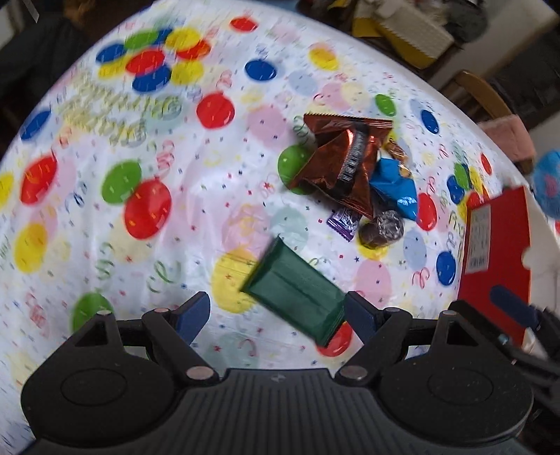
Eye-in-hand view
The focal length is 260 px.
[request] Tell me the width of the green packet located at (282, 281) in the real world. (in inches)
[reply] Best guess: 1.8 inches.
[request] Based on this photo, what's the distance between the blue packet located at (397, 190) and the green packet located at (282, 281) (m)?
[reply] My estimate is 0.135 meters.
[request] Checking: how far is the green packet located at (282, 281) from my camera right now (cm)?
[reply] About 19.8 centimeters from the camera.
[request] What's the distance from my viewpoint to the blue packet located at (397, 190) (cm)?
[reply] The camera is 22.3 centimeters from the blue packet located at (397, 190).
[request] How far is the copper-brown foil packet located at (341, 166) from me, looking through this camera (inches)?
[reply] Roughly 7.8 inches.
